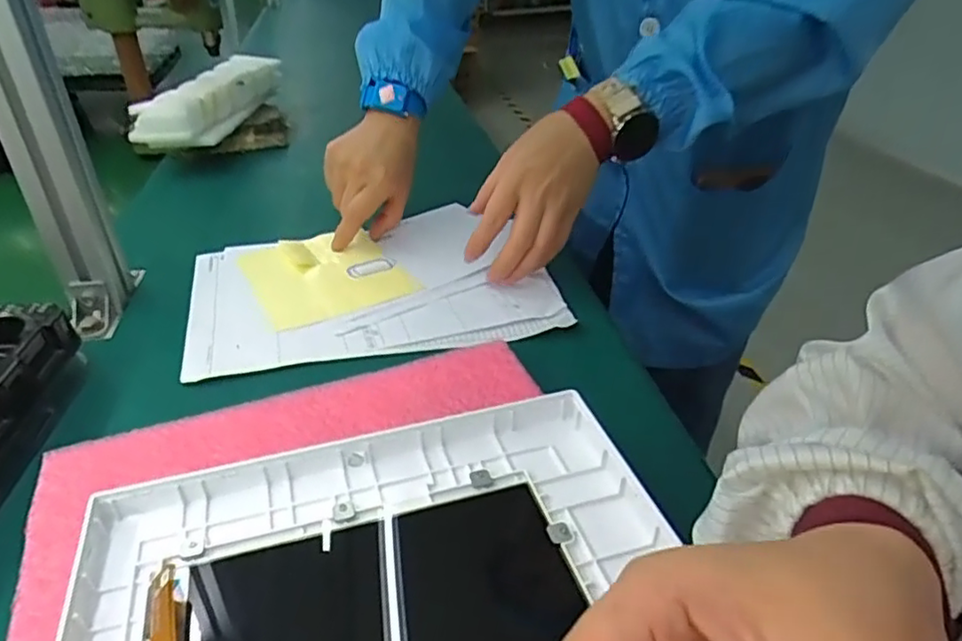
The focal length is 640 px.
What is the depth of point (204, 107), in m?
0.878
